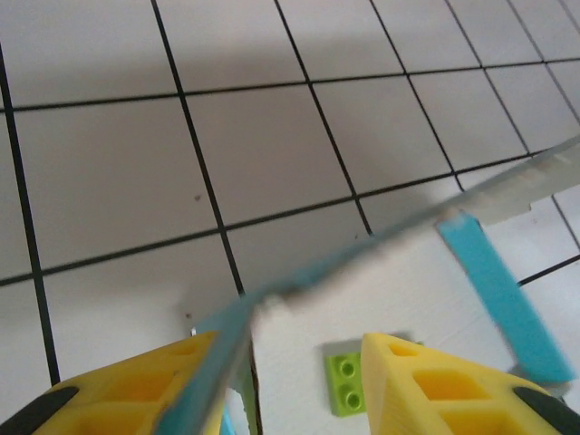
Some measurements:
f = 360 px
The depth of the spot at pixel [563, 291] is 29.1 cm.
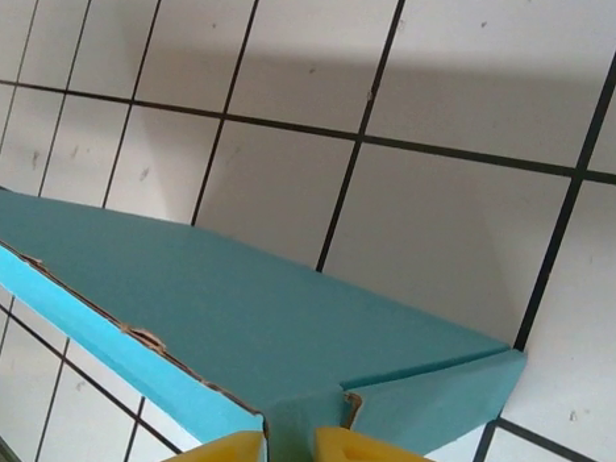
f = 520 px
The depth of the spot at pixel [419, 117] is 24.6 cm.
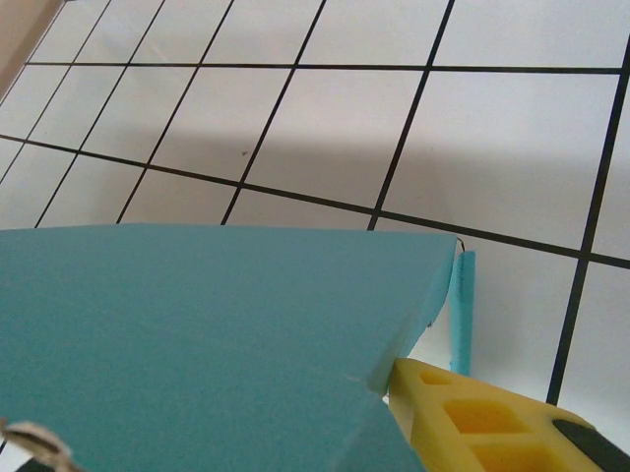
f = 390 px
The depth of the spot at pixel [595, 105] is 19.2 cm.
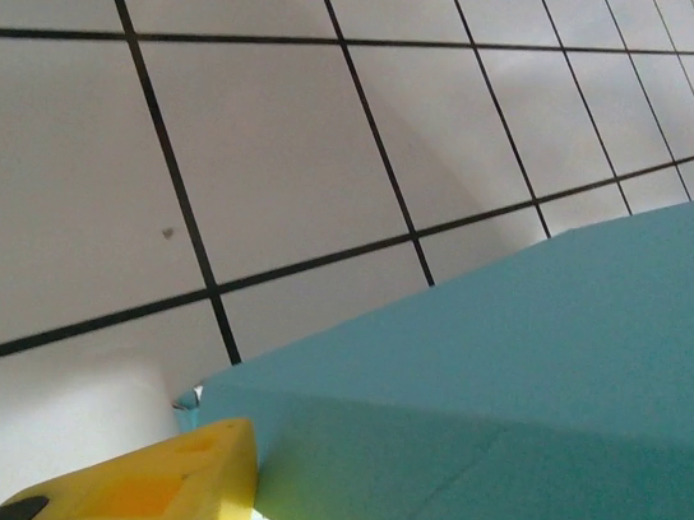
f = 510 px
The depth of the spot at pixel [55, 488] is 6.5 cm.
